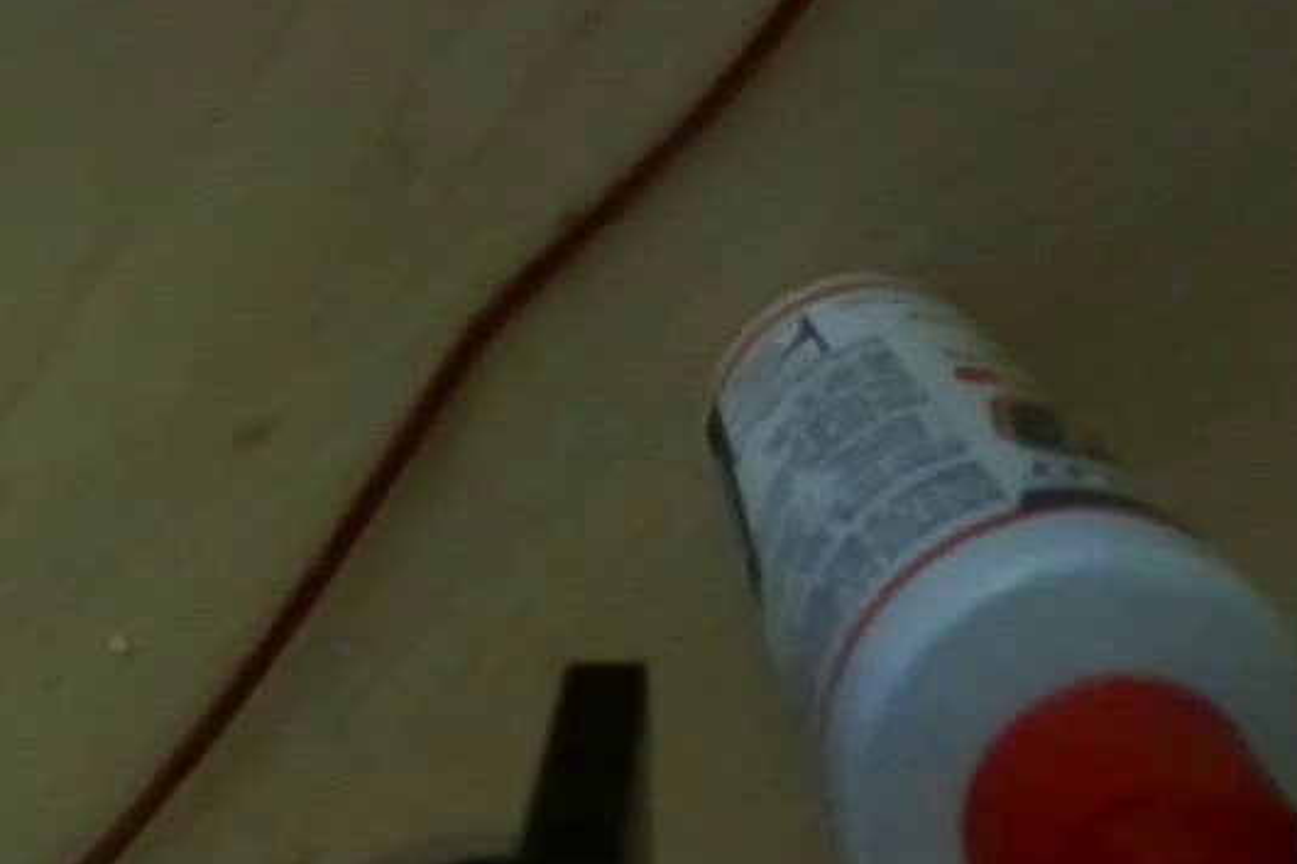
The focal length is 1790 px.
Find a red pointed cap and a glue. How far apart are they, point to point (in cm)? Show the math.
Red pointed cap: pixel (1129, 821), depth ~ 13.4 cm
Glue: pixel (1043, 669), depth ~ 14.8 cm
Offset in the image plane ~ 1.1 cm
Depth offset = 14.8 - 13.4 = 1.4 cm
Total distance = sqrt(offset in the image plane**2 + depth offset**2) = sqrt(1.1**2 + 1.4**2) = 1.8 cm
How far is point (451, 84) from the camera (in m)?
0.209
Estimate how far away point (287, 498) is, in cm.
22.4
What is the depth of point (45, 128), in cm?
20.2
